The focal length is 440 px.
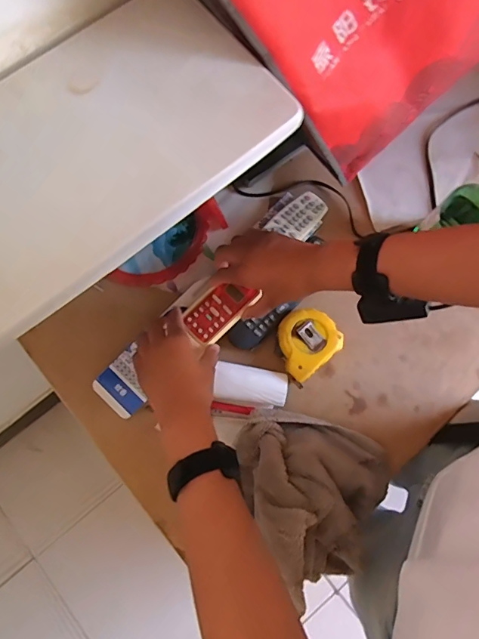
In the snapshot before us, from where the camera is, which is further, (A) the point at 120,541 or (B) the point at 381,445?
(A) the point at 120,541

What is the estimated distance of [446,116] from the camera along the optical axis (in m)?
0.689

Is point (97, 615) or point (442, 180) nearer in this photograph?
point (442, 180)

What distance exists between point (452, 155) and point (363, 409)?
40.7 cm

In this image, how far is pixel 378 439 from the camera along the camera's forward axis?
0.559 meters

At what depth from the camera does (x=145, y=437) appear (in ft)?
1.775

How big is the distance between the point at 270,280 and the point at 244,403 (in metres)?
0.165

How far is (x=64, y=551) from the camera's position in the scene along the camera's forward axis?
1276 millimetres

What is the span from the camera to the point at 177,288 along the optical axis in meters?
0.594

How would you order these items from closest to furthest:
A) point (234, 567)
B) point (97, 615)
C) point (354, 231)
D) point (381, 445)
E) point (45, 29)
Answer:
point (234, 567) < point (45, 29) < point (381, 445) < point (354, 231) < point (97, 615)

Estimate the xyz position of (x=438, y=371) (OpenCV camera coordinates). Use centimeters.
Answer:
(26.1, 6.9, 57.4)

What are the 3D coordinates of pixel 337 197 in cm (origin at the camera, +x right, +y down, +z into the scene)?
(14.1, -17.6, 62.9)

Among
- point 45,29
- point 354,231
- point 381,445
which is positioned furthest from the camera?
point 354,231

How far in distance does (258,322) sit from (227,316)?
1.75 inches

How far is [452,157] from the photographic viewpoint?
2.150ft

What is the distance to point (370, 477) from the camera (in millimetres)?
515

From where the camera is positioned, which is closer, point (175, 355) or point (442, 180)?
point (175, 355)

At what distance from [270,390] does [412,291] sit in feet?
0.721

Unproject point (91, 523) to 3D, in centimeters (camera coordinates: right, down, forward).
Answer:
(-45.8, 63.2, 135.7)

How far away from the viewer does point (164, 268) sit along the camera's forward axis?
1.954ft

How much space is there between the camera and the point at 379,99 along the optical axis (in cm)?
48.7

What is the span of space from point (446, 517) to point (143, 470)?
34.4cm

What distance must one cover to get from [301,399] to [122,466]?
0.238m
